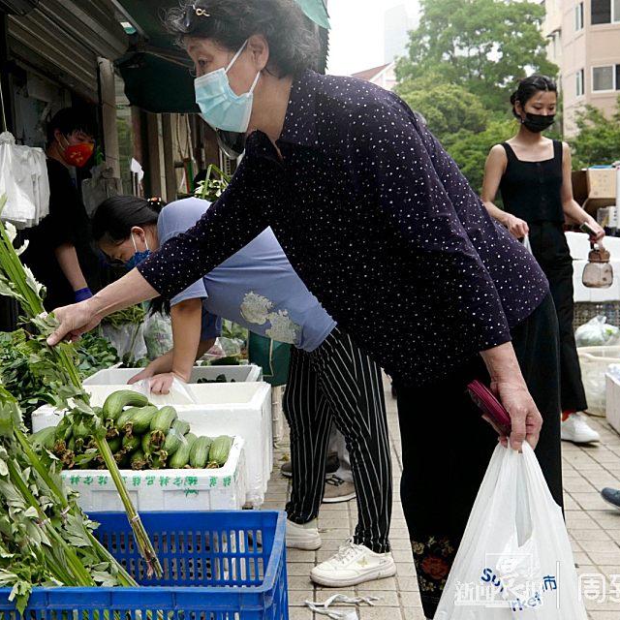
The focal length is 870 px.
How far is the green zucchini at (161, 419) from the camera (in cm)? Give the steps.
Edge pixels: (171, 406), (154, 431)
Actual size: about 10.0 cm
Size in the image = sqrt((171 - 154)^2 + (431 - 406)^2) = 30 px
Depth = focal length * actual size / size in the image = 870 * 10.0 / 30 = 290.0 cm
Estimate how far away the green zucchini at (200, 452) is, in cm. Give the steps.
Edge pixels: (202, 436), (196, 468)
Actual size: about 10.6 cm
Size in the image = sqrt((202 - 196)^2 + (468 - 436)^2) = 33 px
Depth = focal length * actual size / size in the image = 870 * 10.6 / 33 = 279.5 cm
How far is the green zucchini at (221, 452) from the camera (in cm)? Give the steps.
Edge pixels: (224, 435), (215, 468)
Actual size: about 10.8 cm
Size in the image = sqrt((224 - 215)^2 + (468 - 435)^2) = 34 px
Depth = focal length * actual size / size in the image = 870 * 10.8 / 34 = 276.4 cm
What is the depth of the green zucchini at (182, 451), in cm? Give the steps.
Edge pixels: (189, 434), (179, 469)
Actual size: about 11.4 cm
Size in the image = sqrt((189 - 179)^2 + (469 - 434)^2) = 36 px
Depth = focal length * actual size / size in the image = 870 * 11.4 / 36 = 275.5 cm
